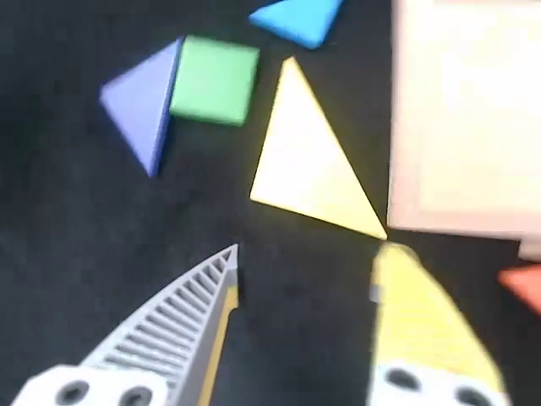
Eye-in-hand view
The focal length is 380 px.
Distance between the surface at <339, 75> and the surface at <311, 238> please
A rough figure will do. The surface at <339, 75> and the surface at <311, 238> are 8 centimetres apart.
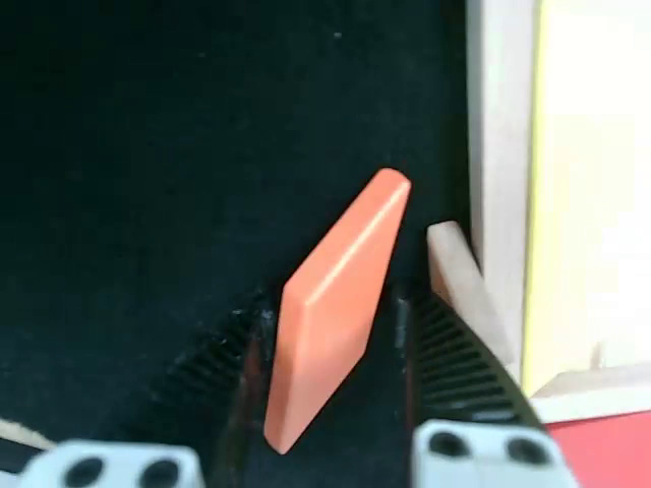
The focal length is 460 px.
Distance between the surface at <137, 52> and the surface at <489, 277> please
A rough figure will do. The surface at <137, 52> and the surface at <489, 277> are 9 centimetres apart.
